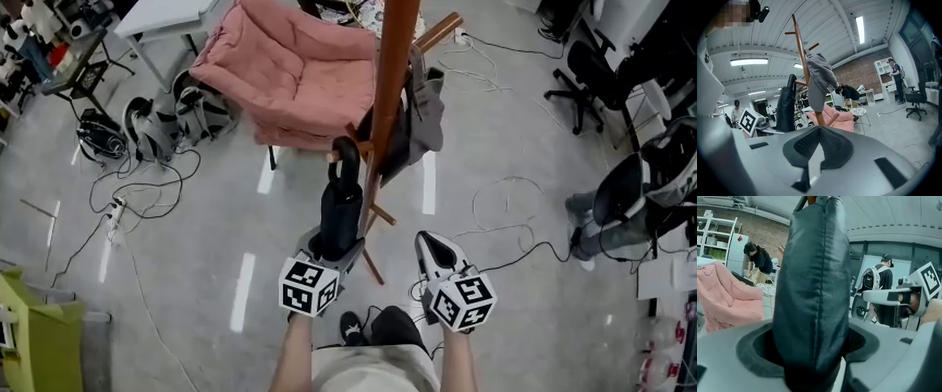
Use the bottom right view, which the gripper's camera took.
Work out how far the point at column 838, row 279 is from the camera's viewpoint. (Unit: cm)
6.5 cm.

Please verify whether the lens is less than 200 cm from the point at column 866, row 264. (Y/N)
N.

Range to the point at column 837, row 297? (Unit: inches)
2.6 in.

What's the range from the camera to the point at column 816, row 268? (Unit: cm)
5.8 cm.

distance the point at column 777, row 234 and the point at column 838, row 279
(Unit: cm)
357.2 cm.

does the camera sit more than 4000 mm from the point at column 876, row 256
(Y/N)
N.

